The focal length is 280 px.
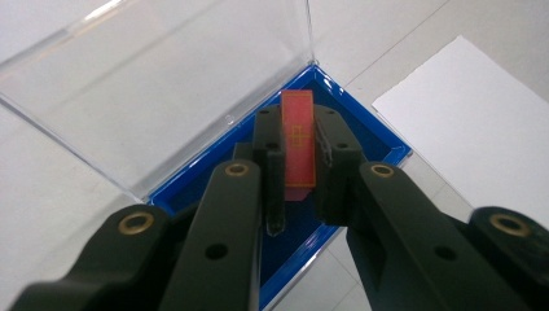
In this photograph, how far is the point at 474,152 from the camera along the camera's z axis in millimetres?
186

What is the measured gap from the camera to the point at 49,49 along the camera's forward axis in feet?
0.636

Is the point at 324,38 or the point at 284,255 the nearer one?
the point at 284,255

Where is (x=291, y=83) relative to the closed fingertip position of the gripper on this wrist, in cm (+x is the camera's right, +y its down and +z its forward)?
(0.6, -4.0, 6.7)

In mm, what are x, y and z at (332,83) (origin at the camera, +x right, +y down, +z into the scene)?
(36, -46, 178)

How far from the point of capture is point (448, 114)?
194 mm

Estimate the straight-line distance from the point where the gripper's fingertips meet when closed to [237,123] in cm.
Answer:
6.5

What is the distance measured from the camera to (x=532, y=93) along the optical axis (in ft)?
0.668

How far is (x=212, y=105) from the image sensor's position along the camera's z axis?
186 mm

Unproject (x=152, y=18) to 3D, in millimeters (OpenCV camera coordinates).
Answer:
(-90, -101, 206)

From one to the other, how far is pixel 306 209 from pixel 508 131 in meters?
0.156

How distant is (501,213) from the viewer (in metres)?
0.067

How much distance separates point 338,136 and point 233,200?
4.2cm

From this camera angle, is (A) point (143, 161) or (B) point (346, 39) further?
(B) point (346, 39)

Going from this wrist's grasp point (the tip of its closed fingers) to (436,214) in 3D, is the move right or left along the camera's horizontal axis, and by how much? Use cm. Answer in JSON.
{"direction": "right", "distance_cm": 3.2}

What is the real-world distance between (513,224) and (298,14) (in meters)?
0.200

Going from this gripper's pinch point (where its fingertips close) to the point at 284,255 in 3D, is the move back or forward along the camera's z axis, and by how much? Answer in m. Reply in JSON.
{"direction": "forward", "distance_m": 0.038}

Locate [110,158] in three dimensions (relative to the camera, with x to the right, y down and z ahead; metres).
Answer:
(-0.100, 0.002, 0.171)

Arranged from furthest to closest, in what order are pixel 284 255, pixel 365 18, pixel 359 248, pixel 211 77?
pixel 365 18 → pixel 211 77 → pixel 284 255 → pixel 359 248

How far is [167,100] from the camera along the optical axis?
186 mm

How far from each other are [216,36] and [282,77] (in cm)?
5.8

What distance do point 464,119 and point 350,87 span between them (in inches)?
3.21

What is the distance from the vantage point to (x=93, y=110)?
181 mm

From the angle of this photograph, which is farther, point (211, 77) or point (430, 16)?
point (430, 16)

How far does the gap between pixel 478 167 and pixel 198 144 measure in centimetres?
18.2

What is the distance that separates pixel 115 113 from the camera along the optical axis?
18.1 centimetres

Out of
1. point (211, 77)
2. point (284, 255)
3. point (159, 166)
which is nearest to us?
point (284, 255)
